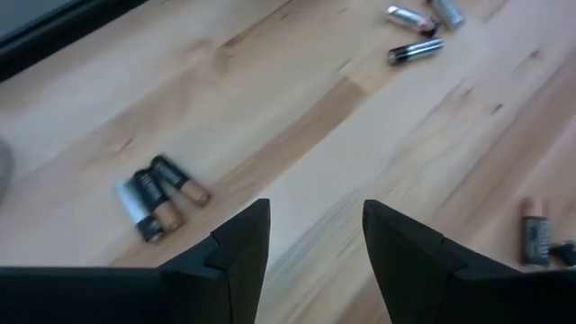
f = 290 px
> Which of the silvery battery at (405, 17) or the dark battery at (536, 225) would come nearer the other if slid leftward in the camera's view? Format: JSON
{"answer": "the dark battery"}
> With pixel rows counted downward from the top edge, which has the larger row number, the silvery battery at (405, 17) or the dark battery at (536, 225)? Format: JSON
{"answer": "the dark battery"}
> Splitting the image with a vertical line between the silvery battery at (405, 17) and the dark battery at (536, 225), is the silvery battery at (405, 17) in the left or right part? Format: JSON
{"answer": "left"}
